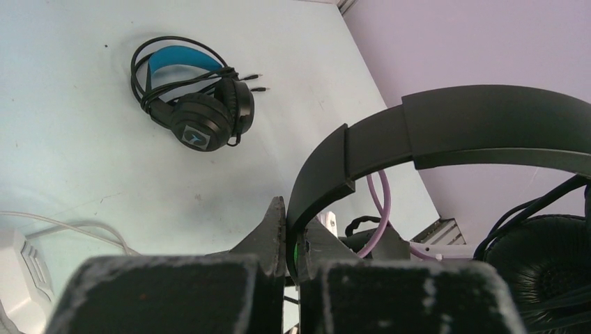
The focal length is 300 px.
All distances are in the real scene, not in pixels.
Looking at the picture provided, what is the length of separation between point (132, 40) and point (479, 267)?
638 mm

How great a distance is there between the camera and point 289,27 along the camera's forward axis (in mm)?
765

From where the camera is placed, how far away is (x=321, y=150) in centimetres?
9.9

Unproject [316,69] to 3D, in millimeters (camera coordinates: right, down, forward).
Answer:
(47, -250, 766)

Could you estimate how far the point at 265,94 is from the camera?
65.0cm

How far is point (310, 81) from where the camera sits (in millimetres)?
740

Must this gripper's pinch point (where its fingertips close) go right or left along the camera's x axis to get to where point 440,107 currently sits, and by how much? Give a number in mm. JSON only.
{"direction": "right", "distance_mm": 41}

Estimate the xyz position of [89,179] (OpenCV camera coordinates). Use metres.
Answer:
(-0.301, 0.017, 0.430)

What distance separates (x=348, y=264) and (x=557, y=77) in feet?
2.624

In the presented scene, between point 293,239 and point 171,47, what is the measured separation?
1.719ft

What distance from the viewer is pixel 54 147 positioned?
0.420m

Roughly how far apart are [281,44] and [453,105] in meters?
0.715

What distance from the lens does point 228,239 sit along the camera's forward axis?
0.508 meters

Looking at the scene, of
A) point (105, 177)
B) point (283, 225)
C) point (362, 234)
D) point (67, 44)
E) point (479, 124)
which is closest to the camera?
point (479, 124)

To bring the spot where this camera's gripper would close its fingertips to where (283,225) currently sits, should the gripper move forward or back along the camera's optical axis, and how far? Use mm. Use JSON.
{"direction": "back", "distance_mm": 44}

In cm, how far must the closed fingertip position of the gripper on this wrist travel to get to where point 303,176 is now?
4.9

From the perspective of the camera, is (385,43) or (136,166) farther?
(385,43)

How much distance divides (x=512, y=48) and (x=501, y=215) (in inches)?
15.79

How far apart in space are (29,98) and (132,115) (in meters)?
0.130

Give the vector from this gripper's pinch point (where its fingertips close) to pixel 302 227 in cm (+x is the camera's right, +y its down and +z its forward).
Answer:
(0.4, 0.2, -4.9)

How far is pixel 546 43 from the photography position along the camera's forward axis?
1.985ft

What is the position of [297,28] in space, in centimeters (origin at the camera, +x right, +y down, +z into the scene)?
(0.0, -36.6, 78.1)

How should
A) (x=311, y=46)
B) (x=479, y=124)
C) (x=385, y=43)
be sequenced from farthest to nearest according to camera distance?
(x=385, y=43) → (x=311, y=46) → (x=479, y=124)

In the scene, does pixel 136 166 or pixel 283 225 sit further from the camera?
pixel 136 166

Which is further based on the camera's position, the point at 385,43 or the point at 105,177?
the point at 385,43

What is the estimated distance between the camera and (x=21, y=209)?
0.381m

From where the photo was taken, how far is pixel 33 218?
1.258 ft
